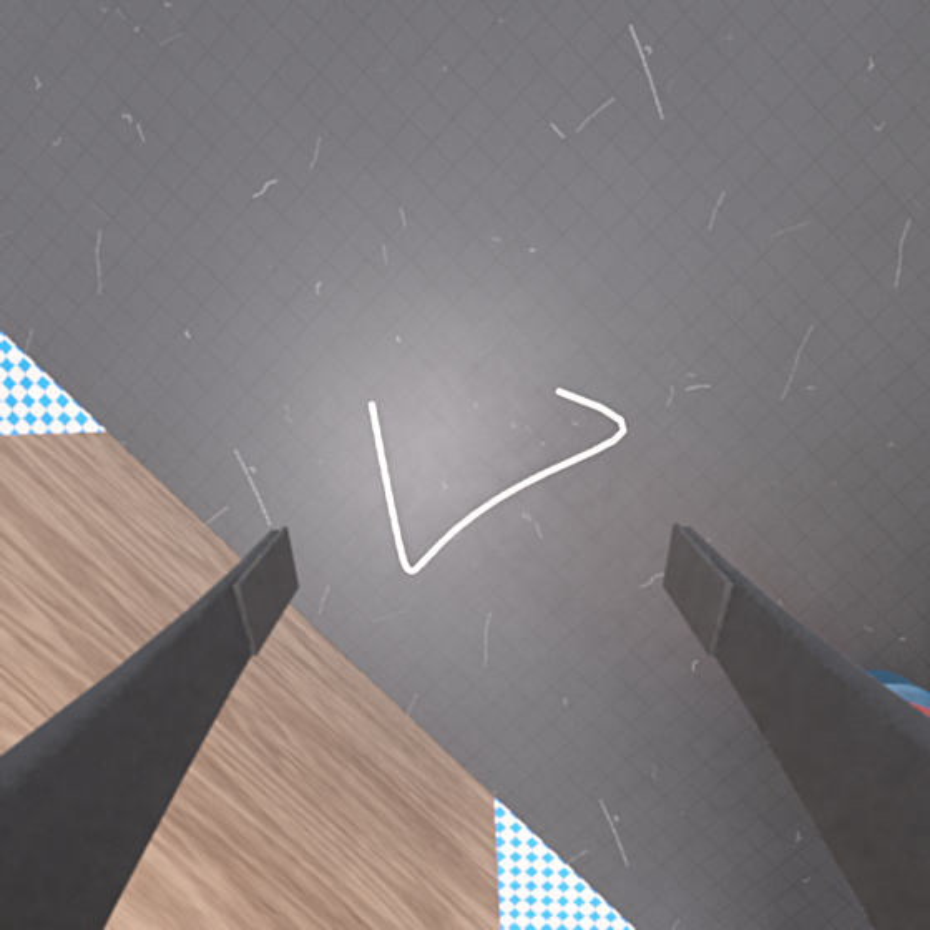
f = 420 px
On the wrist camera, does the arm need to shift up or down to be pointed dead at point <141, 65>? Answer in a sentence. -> The answer is up.
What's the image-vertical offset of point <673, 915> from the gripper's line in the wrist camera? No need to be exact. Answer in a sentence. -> Nudge it 403 mm down.
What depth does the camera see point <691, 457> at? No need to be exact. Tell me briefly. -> Around 301 mm.
